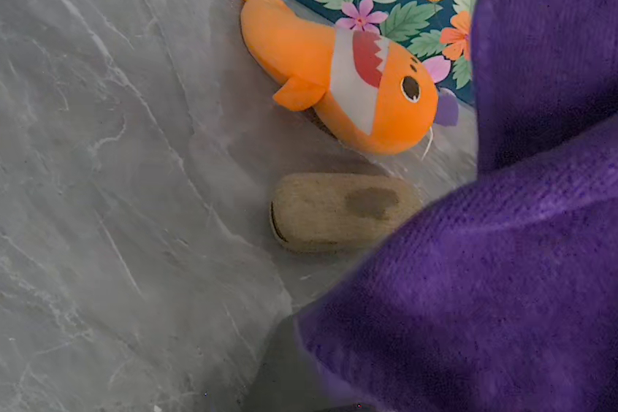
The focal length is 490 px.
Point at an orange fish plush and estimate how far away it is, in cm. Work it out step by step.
Position in the image: (347, 73)
Opposite edges: (241, 24), (431, 126)
Size in pixels = sqrt((431 - 241)^2 + (126 - 24)^2) = 216 px
Actual size: about 19.8 cm
Depth = focal length * actual size / size in pixels = 490 * 19.8 / 216 = 44.9 cm
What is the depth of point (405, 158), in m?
0.556
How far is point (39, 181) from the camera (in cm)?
32.4
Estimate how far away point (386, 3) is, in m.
0.587
